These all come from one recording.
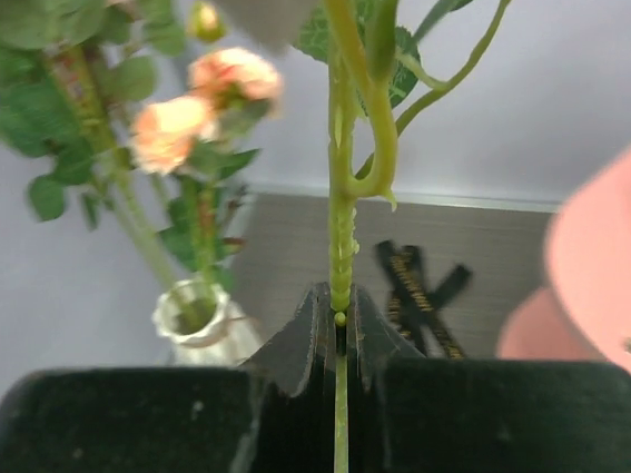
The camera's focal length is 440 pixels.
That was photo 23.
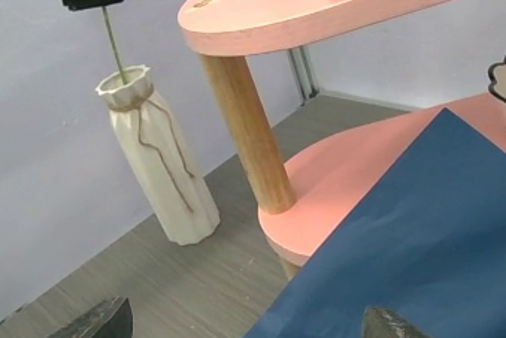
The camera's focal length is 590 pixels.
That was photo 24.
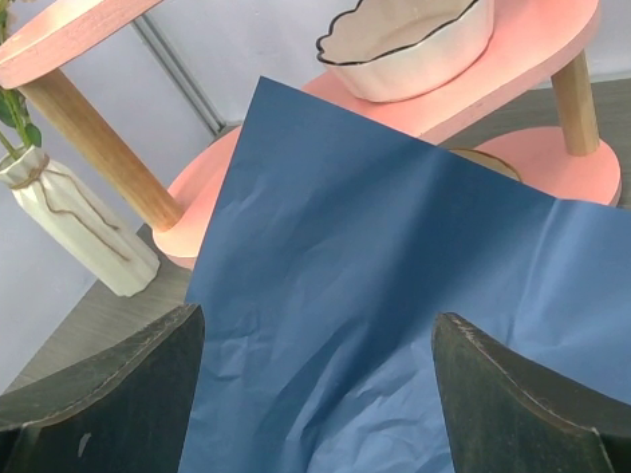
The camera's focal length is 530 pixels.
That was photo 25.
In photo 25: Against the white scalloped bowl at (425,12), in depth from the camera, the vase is farther.
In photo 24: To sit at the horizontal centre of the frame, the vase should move right.
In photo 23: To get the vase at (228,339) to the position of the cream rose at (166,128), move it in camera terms 2 centimeters to the left, 19 centimeters up and 11 centimeters back.
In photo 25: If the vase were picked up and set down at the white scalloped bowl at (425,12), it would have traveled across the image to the right.
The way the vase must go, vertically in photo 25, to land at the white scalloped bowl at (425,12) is up.
